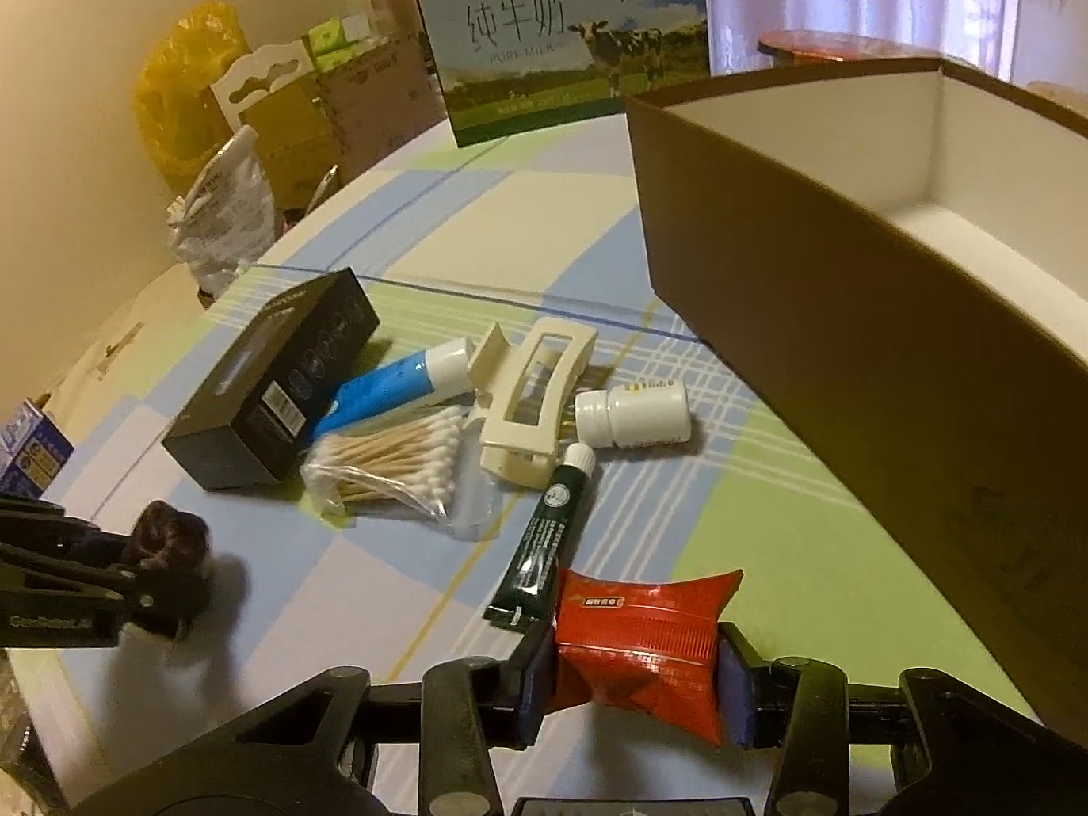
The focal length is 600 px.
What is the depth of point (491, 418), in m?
0.24
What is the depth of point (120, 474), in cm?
30.8
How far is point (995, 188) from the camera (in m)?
0.31
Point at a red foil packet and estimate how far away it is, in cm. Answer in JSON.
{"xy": [642, 646], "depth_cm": 13.1}
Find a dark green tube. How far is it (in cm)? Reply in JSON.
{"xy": [547, 537], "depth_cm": 22.6}
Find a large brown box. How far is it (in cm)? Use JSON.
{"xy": [895, 389], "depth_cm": 17.4}
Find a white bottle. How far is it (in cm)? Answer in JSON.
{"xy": [634, 417], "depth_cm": 24.4}
